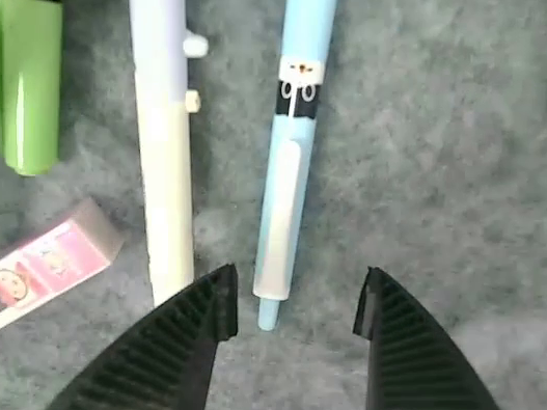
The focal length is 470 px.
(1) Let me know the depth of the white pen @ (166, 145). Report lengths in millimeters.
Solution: I'd say 114 millimeters.
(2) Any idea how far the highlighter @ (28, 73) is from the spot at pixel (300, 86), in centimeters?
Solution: Just about 6.2 centimeters.
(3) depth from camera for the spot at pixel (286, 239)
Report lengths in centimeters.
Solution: Depth: 12.4 centimeters.
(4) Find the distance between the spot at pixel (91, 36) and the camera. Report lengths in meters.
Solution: It's about 0.114 meters away.
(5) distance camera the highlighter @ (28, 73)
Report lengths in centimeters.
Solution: Depth: 10.7 centimeters.
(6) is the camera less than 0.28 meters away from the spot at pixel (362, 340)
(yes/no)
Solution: Yes
